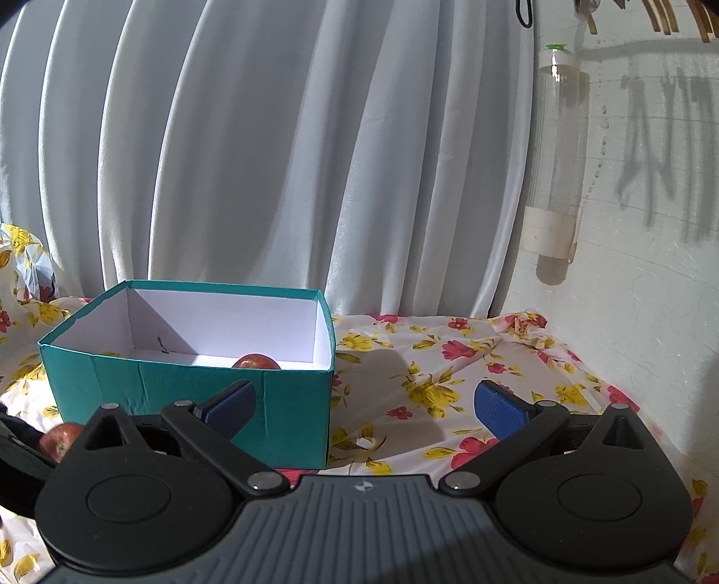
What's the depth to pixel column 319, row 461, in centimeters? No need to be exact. Roughly 28 cm from the viewpoint.
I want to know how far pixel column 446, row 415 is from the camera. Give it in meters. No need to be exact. I'd estimate 0.39 m.
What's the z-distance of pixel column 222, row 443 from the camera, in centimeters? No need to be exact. Pixel column 222, row 443 sits about 7 cm away.
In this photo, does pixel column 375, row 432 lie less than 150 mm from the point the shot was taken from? No
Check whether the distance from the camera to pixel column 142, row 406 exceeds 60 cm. No
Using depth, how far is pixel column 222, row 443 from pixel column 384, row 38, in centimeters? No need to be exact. Looks like 66 cm.
